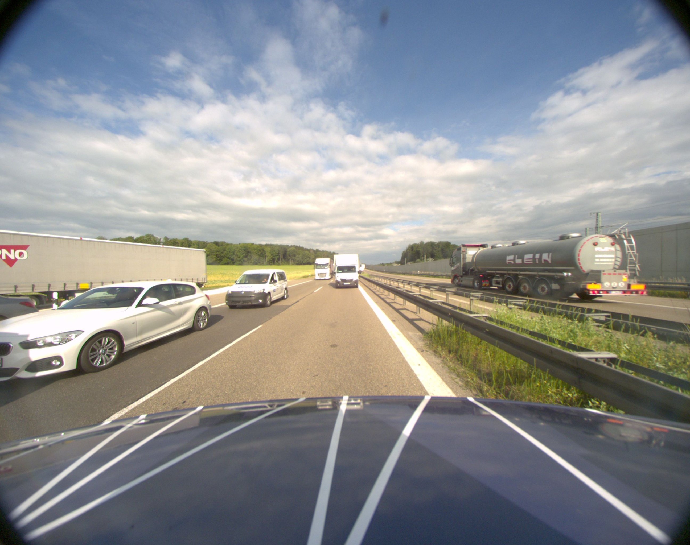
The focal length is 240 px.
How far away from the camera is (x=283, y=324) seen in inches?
307

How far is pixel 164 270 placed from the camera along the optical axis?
1953 centimetres

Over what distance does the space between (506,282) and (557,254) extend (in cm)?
451

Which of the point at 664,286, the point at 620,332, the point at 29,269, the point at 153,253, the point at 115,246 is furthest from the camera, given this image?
the point at 153,253

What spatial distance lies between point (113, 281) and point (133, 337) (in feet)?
53.7

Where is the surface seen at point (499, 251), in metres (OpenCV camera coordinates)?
(10.79, -1.67, 17.12)

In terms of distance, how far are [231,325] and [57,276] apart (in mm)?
13828

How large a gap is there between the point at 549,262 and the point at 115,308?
17472mm

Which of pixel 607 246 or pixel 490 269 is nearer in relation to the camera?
pixel 607 246

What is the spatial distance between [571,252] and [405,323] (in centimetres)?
999

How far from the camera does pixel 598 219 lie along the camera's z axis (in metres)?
44.3

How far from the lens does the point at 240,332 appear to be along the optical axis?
6898 millimetres

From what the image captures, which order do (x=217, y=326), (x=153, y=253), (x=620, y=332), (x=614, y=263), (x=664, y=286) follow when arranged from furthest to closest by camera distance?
(x=153, y=253) → (x=614, y=263) → (x=664, y=286) → (x=217, y=326) → (x=620, y=332)

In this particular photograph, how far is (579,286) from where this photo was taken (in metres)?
10.7

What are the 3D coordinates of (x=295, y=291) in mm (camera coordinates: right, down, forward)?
(-4337, 1381, 20840)

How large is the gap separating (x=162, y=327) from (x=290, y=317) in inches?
163

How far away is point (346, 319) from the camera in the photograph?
27.6ft

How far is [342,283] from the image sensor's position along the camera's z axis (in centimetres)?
2061

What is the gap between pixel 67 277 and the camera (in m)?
14.0

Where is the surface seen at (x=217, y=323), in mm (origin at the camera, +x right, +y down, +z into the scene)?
(-4412, 1642, 8314)

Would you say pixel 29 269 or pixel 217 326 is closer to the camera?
pixel 217 326

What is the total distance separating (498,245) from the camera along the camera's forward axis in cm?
2001

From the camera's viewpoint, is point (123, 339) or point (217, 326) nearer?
point (123, 339)
